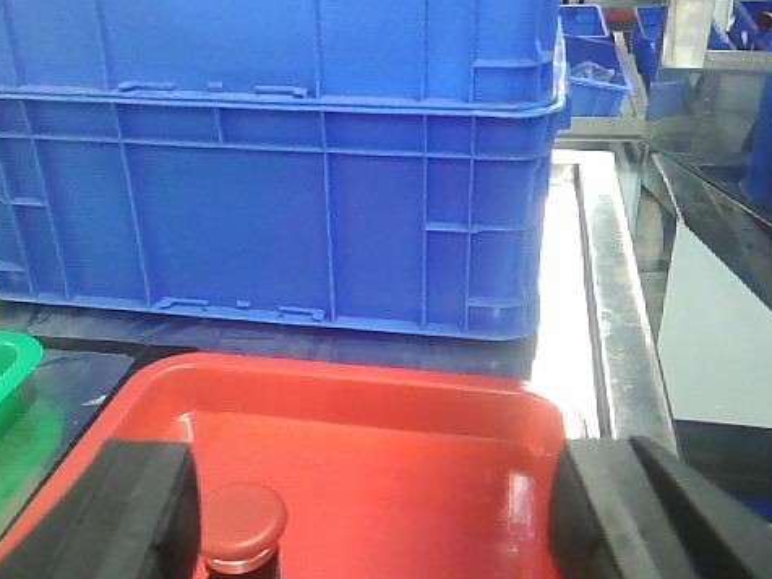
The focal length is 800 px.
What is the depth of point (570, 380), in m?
0.509
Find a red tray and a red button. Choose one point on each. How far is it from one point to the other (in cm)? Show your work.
Red tray: pixel (412, 477), depth ≈ 43.6 cm
Red button: pixel (242, 514), depth ≈ 31.1 cm
Offset in the image plane ≈ 7.2 cm
Depth offset = 43.6 − 31.1 = 12.5 cm
Straight-line distance = √(offset in the image plane² + depth offset²) = √(7.2² + 12.5²) = 14.4 cm
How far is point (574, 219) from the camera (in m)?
0.724
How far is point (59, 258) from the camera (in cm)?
58.6
